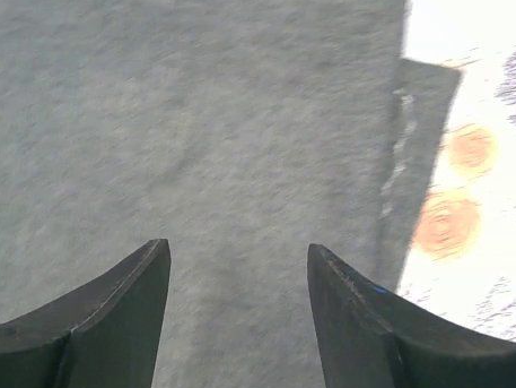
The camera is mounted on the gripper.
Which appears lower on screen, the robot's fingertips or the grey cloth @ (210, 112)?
the robot's fingertips
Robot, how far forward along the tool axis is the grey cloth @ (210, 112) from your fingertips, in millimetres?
108 millimetres
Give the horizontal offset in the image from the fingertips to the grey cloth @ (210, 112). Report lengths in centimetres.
1.6 centimetres to the left
